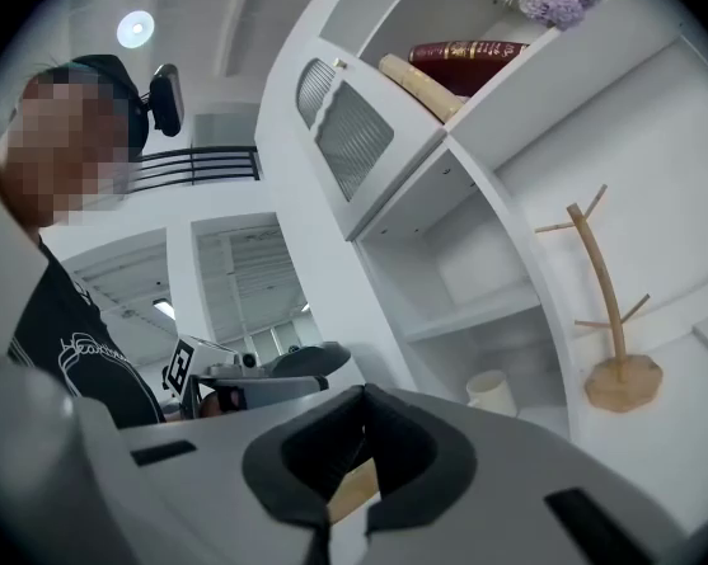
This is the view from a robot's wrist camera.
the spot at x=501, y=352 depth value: 418 mm.
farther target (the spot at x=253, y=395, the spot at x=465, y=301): The spot at x=465, y=301.
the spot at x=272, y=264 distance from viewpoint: 3045 mm.
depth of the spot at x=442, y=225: 498 mm.
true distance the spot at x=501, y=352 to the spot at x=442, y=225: 389 mm.
